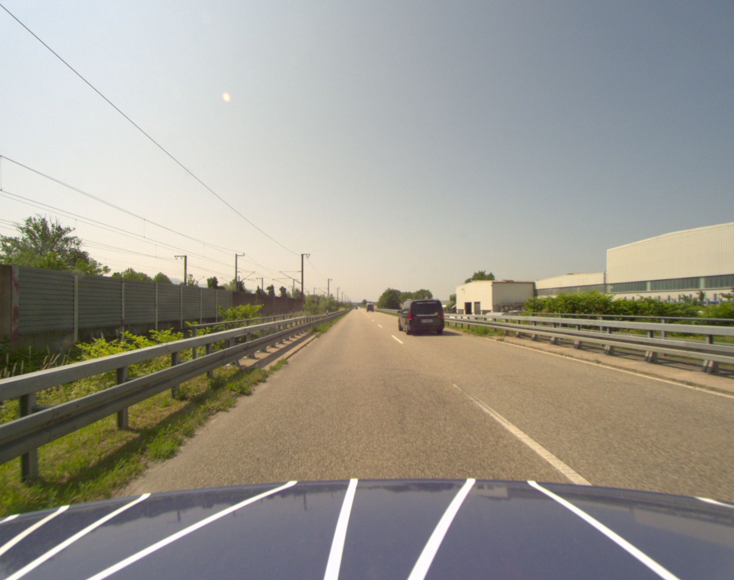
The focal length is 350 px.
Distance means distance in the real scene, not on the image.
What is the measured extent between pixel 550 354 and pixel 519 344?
3000 mm

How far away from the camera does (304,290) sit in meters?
63.8

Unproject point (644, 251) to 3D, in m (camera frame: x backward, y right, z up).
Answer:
(-48.25, 36.91, 5.05)

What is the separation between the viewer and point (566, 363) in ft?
32.8

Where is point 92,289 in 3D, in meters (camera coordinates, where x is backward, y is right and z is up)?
(-12.82, -10.50, 0.01)

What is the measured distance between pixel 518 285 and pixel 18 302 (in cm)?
7487

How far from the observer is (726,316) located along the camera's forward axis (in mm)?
14667

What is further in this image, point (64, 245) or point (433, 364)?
point (64, 245)

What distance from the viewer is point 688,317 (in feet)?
52.2

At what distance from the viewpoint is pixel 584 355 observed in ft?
37.1

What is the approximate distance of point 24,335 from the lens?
32.5 feet

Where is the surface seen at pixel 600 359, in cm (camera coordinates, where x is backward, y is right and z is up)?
(-1042, 685, -208)

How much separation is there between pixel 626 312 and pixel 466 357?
9.89 metres

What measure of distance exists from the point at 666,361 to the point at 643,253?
5134cm

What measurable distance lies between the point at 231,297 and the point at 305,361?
1853cm

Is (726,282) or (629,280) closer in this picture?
(726,282)

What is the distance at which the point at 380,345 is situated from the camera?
16.4 metres

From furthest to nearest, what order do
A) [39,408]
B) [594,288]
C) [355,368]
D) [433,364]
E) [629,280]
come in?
1. [594,288]
2. [629,280]
3. [433,364]
4. [355,368]
5. [39,408]

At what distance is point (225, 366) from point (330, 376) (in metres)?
2.43

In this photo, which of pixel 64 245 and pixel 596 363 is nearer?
pixel 596 363

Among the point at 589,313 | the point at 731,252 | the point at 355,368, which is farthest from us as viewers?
the point at 731,252

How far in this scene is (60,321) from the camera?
1131 centimetres

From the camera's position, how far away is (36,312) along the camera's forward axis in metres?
10.3
